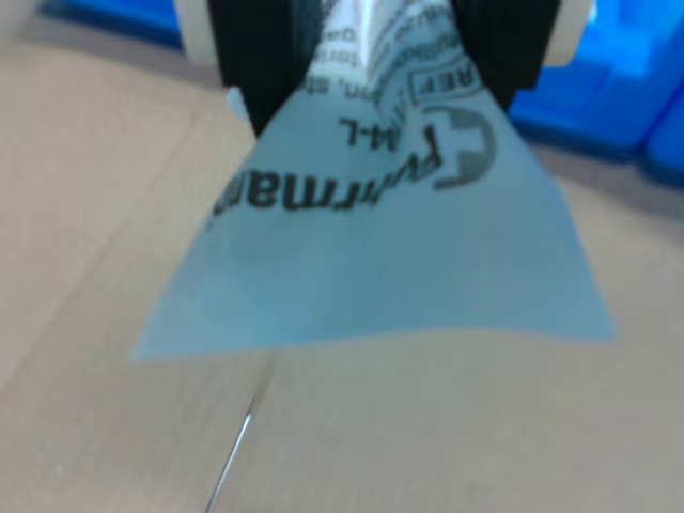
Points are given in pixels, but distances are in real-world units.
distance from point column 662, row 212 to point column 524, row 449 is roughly 140 mm
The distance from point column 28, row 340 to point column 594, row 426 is 195 mm.
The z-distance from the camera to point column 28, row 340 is 226 mm.
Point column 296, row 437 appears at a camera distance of 213 mm.
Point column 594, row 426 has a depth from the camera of 229 mm.
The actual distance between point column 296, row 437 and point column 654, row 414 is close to 126 mm.
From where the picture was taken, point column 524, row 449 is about 221 mm away.
